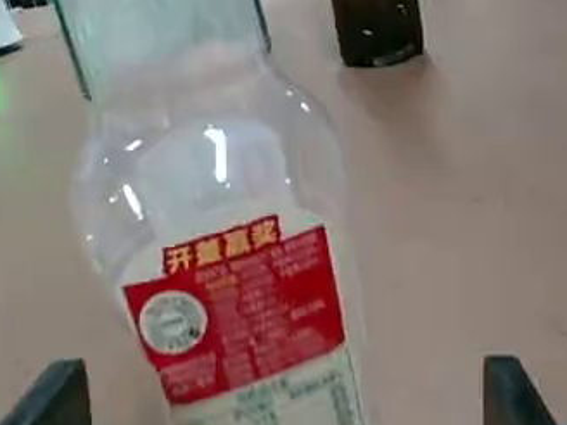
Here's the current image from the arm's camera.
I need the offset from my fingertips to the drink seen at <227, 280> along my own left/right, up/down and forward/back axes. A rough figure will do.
1cm left, 3cm up, 3cm back
